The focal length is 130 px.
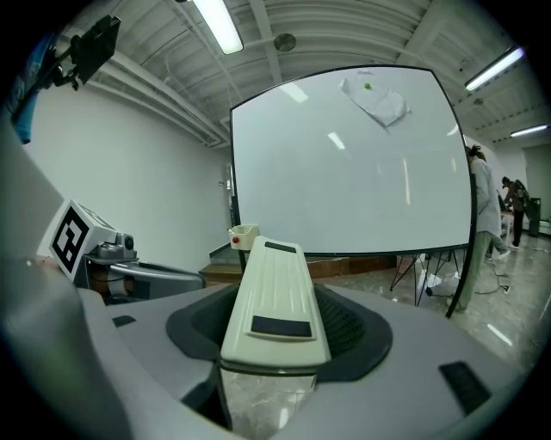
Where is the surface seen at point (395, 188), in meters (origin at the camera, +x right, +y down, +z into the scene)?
(0.455, -0.119, 0.392)

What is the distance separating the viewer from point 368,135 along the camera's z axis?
1.322 ft

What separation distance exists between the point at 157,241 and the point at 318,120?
6.921 feet

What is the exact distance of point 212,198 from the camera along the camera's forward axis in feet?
8.43

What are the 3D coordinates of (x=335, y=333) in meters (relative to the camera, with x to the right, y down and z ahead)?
(0.039, 0.075, 0.066)

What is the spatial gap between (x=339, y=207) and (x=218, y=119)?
2.68 m

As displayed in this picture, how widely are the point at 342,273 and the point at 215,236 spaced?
8.020ft

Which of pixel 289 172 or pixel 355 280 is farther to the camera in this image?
pixel 355 280

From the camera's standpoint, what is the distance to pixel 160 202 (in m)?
1.45

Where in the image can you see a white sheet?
(377, 100)

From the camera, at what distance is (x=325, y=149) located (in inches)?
19.11

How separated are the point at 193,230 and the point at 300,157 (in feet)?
7.20

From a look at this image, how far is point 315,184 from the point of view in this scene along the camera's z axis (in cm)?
52.4

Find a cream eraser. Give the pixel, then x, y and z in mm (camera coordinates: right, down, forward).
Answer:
(275, 297), at (-1, 54, 82)

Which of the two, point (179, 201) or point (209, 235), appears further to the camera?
point (209, 235)

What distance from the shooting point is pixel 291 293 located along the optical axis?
89mm

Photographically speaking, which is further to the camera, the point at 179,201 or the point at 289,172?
the point at 179,201

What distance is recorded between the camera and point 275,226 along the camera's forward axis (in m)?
0.63

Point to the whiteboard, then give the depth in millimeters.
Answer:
(344, 162), 462 millimeters

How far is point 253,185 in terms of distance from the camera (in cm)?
65.2
